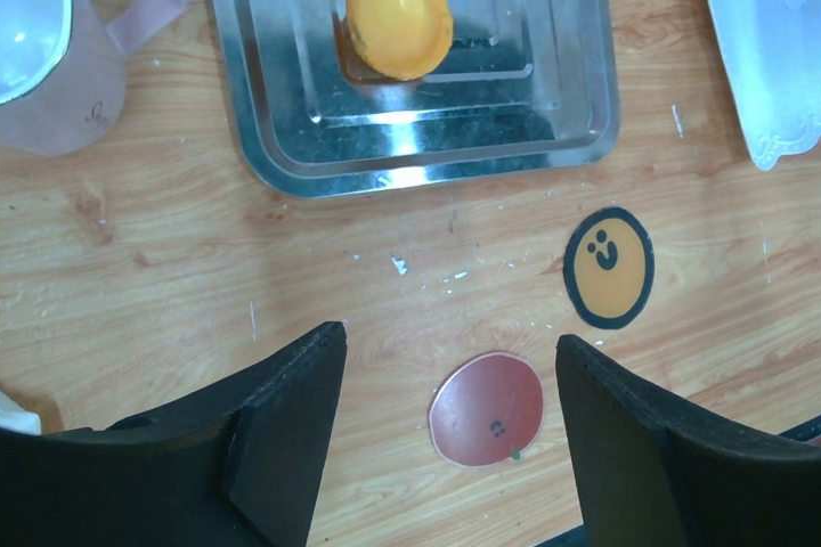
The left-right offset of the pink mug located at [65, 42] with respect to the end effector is 0.125 metres to the left.
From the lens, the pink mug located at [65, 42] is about 0.157 metres away.
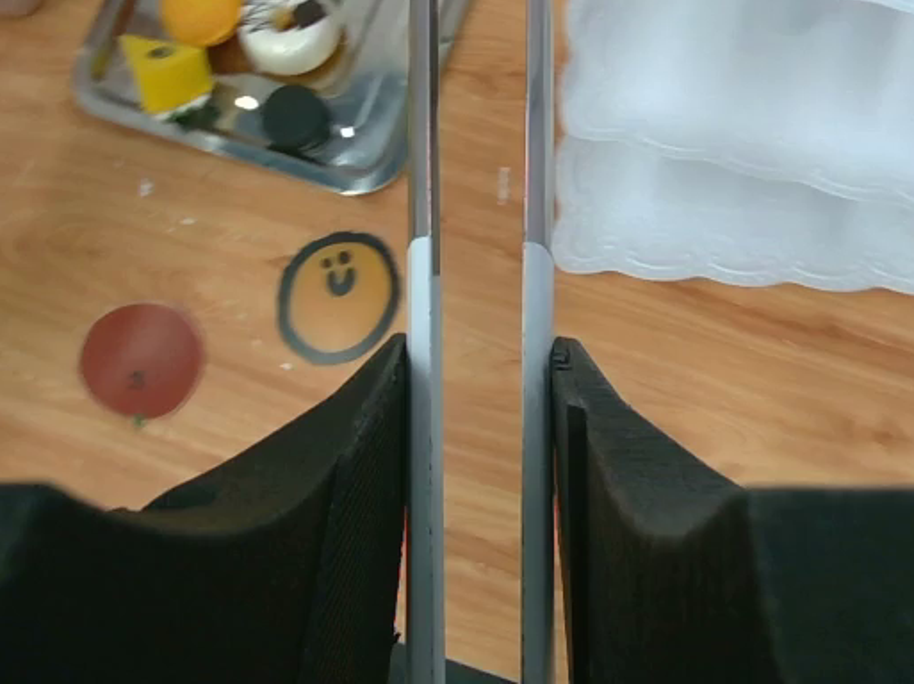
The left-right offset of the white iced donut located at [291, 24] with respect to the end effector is 0.152 metres to the left.
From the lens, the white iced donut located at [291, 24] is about 0.528 metres away.
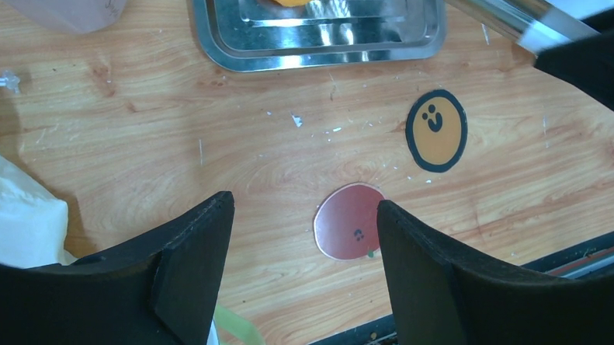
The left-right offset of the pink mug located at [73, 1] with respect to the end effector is 0.133 metres to the left.
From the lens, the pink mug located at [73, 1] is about 0.186 metres away.
